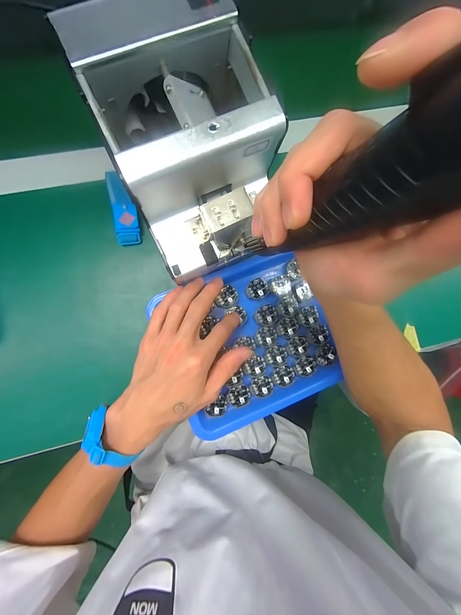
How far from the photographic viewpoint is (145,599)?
19.0 cm

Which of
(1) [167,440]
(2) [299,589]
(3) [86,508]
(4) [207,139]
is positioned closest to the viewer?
(4) [207,139]

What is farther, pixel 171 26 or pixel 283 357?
pixel 283 357

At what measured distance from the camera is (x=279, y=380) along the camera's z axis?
303 millimetres

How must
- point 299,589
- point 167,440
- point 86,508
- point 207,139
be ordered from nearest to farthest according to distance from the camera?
point 207,139 → point 299,589 → point 86,508 → point 167,440

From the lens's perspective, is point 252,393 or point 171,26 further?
point 252,393

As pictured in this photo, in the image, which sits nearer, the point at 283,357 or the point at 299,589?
the point at 299,589

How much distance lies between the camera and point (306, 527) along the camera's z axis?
0.23 meters

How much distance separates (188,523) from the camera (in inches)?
9.92

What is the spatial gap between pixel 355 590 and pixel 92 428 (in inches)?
9.68

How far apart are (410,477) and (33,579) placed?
35.0 cm

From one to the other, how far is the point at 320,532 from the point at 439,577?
0.09m

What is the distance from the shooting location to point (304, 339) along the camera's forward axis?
30.9 centimetres

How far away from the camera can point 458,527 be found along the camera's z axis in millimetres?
181

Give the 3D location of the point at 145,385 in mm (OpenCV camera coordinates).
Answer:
(-82, 75, 242)

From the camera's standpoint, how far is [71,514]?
0.26 metres

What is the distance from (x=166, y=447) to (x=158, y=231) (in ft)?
1.28

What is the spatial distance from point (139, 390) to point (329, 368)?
21.8 centimetres

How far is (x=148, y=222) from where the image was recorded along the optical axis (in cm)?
22.3

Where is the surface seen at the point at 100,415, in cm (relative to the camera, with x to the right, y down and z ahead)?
(-12.9, 10.8, 25.2)

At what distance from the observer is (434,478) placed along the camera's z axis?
0.676ft

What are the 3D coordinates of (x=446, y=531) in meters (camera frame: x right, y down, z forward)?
(0.157, 0.163, 0.183)

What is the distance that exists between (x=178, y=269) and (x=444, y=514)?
0.28 meters
